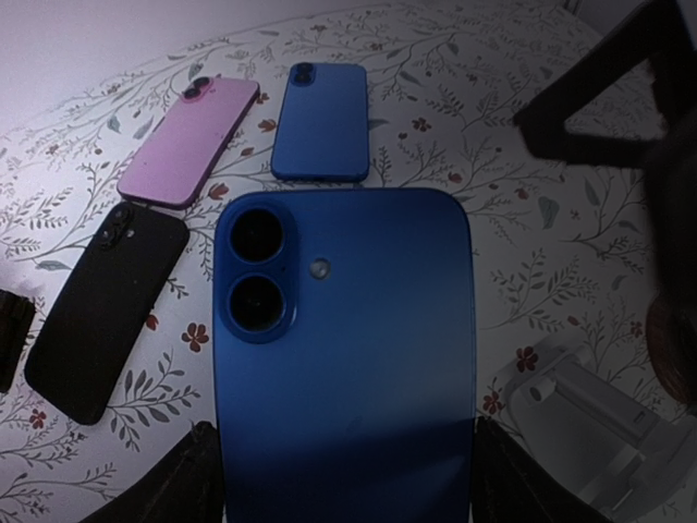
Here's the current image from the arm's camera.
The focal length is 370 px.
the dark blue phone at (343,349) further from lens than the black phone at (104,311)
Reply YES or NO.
NO
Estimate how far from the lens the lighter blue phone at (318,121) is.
Close to 28.0 centimetres.
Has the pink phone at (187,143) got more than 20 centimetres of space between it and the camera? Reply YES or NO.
YES
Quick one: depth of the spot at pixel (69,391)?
The camera is 17.0 centimetres from the spot at pixel (69,391).
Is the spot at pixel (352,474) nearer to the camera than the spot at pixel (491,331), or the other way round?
It's the spot at pixel (352,474).
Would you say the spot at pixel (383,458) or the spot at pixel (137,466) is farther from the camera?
The spot at pixel (137,466), it's more distant.
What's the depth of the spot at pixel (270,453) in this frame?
Looks like 8.8 centimetres.
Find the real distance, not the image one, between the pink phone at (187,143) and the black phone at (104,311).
Roughly 14.3 centimetres.
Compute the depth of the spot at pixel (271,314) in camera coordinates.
9.4 centimetres, roughly.
